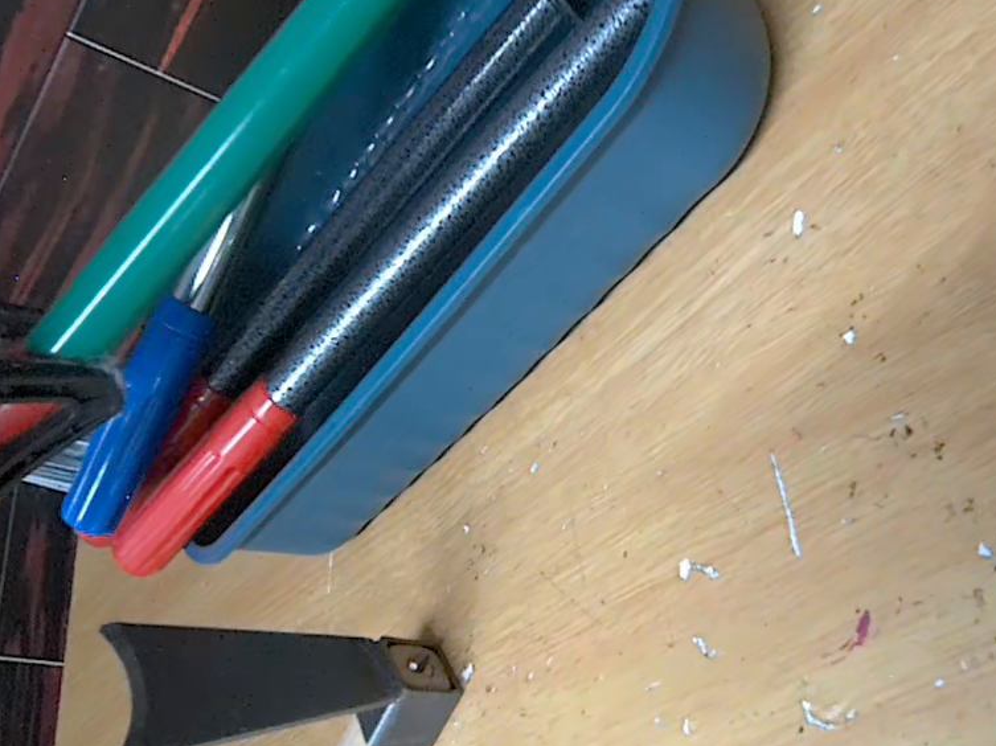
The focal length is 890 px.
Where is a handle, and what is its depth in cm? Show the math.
Location: (166, 519)
Opposite edges: (121, 567), (274, 402)
Apparent size = sqrt((274 - 121)**2 + (567 - 402)**2) = 225 px
Real size ~ 10.7 cm
Distance from the camera = focal length * real size / apparent size = 890 * 10.7 / 225 = 42.3 cm
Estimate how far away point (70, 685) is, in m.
0.748
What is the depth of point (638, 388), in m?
0.329
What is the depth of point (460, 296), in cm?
30.8
